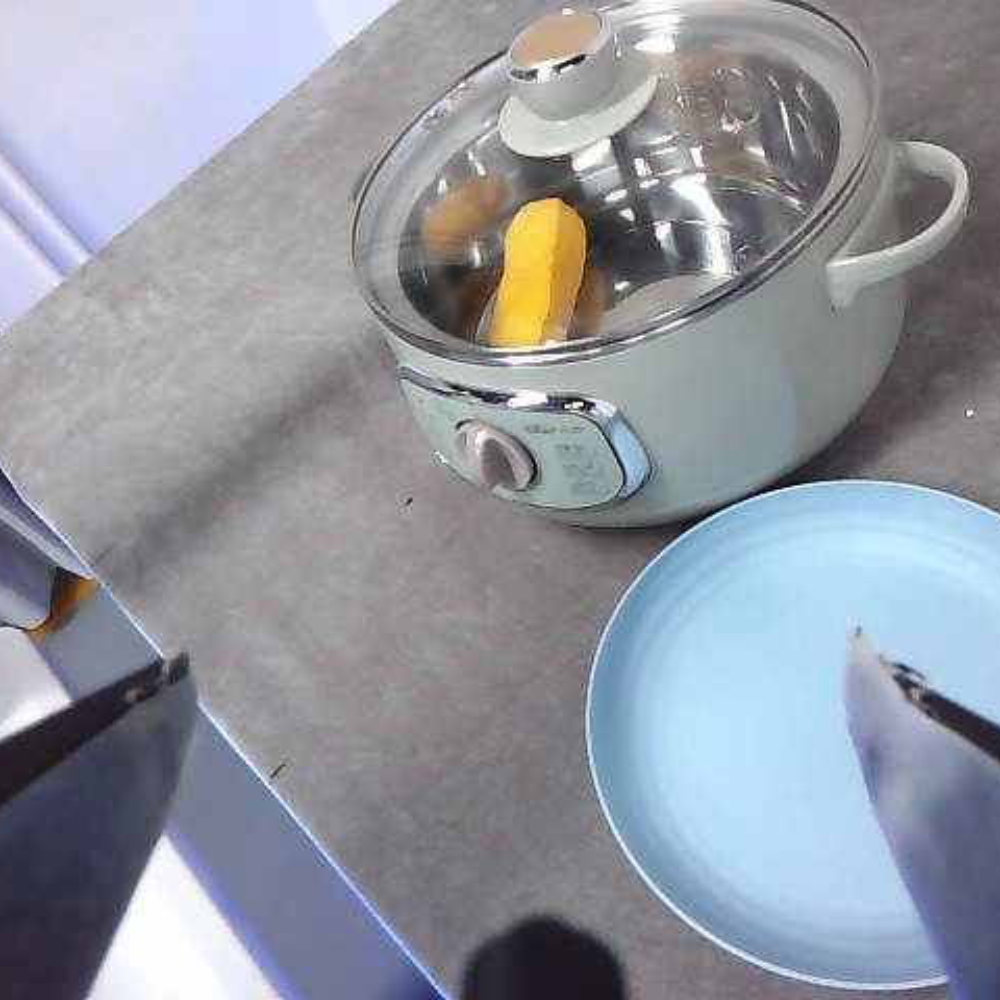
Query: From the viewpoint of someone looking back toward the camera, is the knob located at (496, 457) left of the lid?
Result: no
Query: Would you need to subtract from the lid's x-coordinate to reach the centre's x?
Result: yes
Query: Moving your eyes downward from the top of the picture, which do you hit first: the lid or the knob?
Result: the lid
